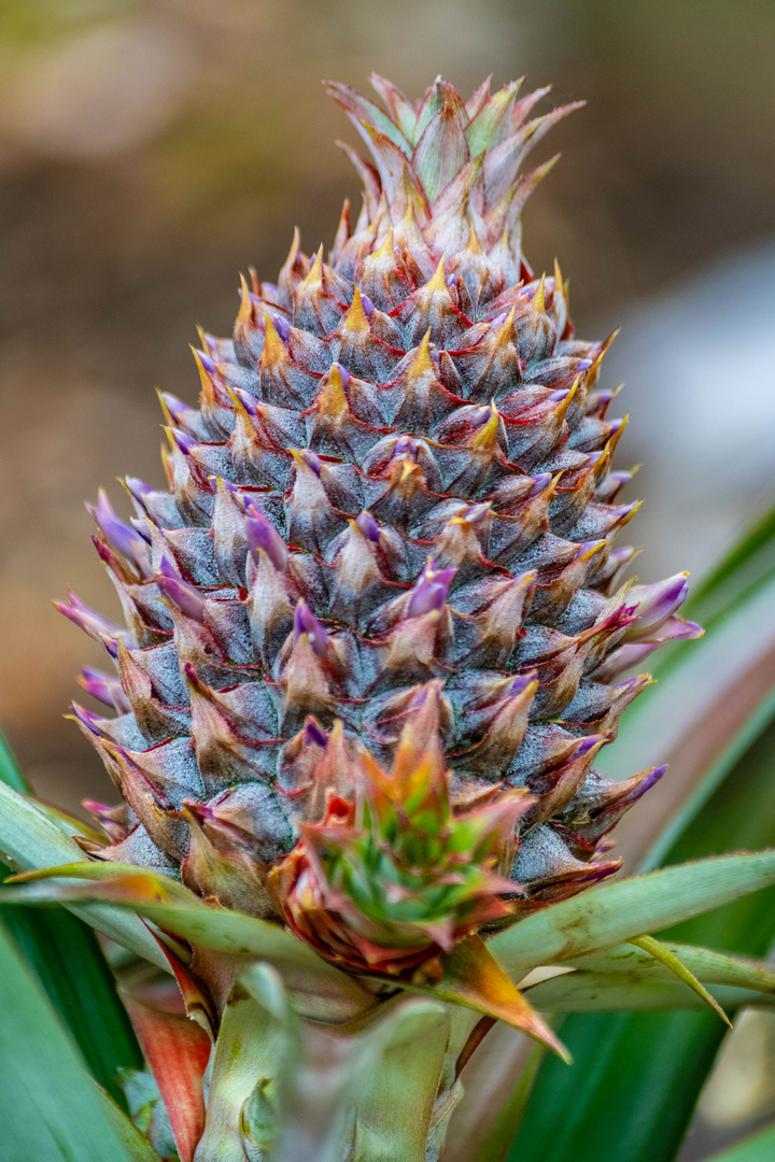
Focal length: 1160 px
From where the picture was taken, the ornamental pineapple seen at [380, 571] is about 17.4cm away.
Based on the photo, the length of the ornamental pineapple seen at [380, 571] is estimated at 13.5cm.
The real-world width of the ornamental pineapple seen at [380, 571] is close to 9.3cm.
